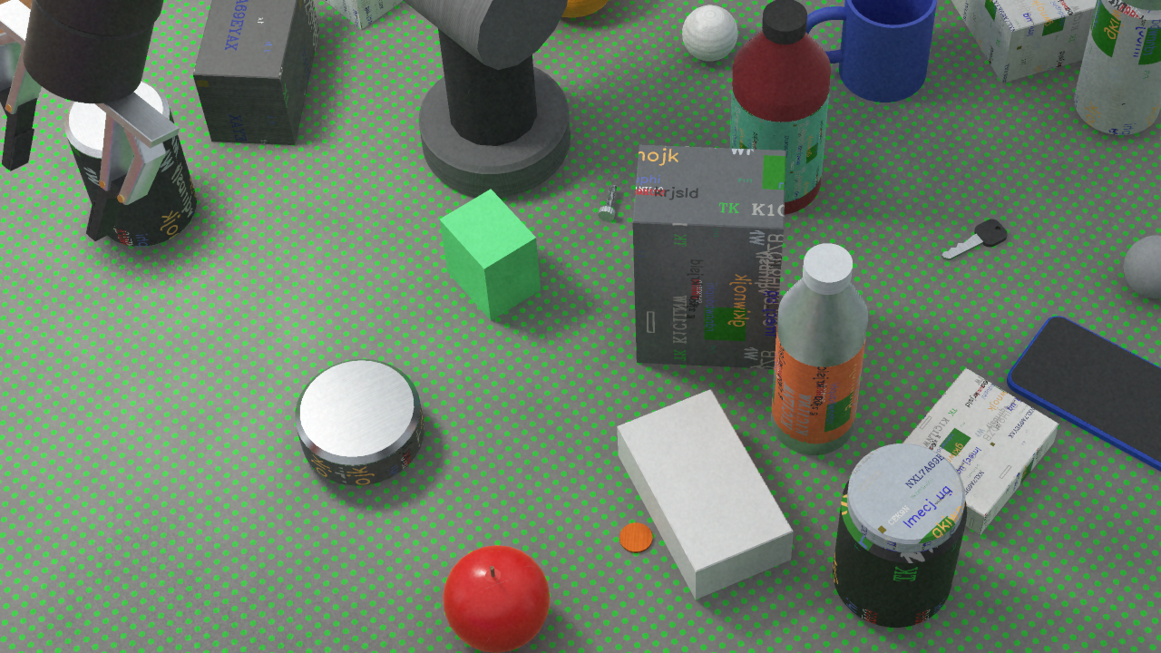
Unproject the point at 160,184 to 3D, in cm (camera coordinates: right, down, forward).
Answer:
(-29.9, -10.1, 149.4)

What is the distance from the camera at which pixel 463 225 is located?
146.5 cm

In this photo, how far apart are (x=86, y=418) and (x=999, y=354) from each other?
63.6 centimetres

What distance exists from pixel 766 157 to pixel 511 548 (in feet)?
0.989

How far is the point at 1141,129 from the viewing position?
1561 millimetres

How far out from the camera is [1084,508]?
1389 mm

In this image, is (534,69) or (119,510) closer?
(119,510)

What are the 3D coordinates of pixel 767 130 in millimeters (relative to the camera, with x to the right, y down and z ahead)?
(130, -137, 1462)

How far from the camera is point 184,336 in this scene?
4.909 ft

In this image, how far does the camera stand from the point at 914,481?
4.190ft

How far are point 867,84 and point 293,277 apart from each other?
1.490ft

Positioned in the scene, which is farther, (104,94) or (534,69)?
(534,69)

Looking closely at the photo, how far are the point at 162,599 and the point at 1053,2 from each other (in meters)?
0.780

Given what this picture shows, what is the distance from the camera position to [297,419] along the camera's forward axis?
141.3cm

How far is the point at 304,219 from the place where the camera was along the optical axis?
1553 millimetres

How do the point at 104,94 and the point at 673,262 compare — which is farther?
the point at 673,262

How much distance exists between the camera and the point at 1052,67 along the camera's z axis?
1607mm

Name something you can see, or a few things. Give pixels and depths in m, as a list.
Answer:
- box (707, 255): 1.359 m
- block (491, 254): 1.450 m
